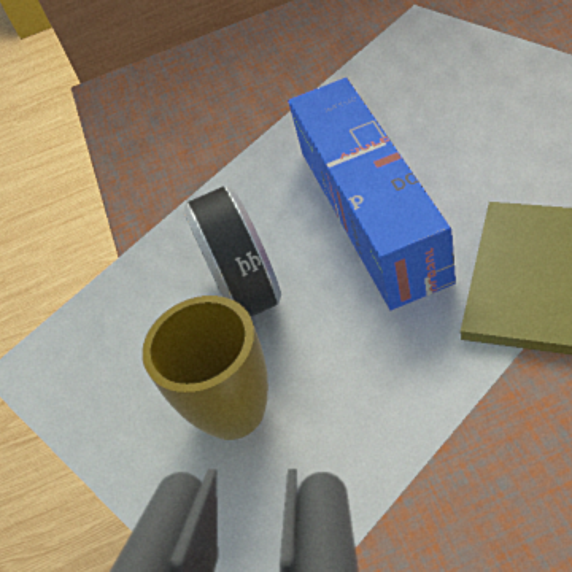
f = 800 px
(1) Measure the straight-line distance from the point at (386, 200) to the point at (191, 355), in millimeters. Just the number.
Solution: 156
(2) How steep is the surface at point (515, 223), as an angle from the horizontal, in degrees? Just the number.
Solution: 0
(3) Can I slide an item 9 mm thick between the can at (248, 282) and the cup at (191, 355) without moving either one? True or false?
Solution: True
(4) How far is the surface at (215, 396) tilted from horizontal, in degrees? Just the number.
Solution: 89
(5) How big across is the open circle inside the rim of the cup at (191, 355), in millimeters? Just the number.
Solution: 54
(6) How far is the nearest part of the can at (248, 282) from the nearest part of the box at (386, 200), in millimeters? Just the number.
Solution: 61
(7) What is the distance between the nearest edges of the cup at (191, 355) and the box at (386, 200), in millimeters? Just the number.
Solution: 88
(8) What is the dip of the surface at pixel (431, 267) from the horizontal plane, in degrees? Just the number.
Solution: 90
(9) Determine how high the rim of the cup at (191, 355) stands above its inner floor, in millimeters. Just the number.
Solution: 74
